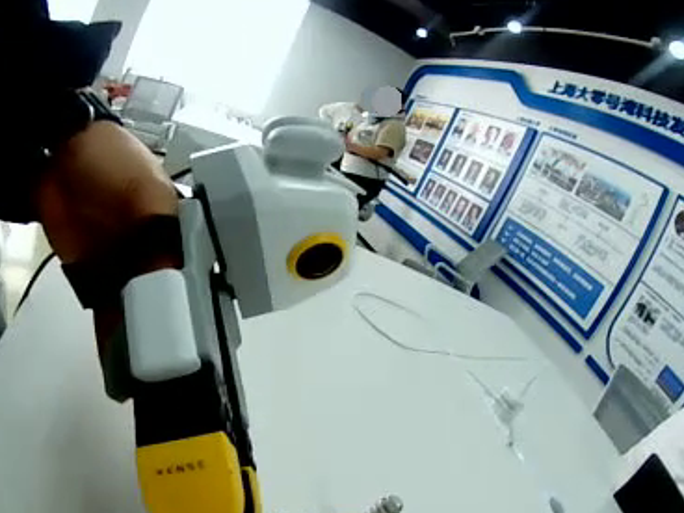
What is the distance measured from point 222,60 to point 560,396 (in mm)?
4508

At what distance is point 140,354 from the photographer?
9.3 centimetres

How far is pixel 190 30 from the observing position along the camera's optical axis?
3756mm

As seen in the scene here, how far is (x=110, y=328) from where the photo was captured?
0.15 meters

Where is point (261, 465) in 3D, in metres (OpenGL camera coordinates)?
(-0.050, -0.139, -0.231)

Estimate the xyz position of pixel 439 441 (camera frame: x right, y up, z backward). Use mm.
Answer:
(111, -185, -370)

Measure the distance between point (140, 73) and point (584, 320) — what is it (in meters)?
4.74

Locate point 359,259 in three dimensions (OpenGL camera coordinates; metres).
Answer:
(0.038, -0.005, -0.837)

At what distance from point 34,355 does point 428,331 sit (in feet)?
1.88

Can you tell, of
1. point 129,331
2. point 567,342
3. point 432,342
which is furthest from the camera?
point 567,342

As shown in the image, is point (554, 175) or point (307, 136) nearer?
point (307, 136)

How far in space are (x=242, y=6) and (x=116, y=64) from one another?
5.220 feet

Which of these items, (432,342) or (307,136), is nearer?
(307,136)

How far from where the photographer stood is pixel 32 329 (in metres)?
0.22

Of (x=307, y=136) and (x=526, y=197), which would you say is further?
(x=526, y=197)

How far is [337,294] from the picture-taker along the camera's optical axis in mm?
585

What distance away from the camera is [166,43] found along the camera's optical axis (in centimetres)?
372.5

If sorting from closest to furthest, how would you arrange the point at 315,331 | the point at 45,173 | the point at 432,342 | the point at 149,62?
the point at 45,173, the point at 315,331, the point at 432,342, the point at 149,62

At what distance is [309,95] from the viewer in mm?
4479

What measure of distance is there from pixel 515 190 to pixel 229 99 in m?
3.19

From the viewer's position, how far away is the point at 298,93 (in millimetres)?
4434

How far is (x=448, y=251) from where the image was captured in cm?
331.8

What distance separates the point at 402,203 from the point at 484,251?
5.047ft
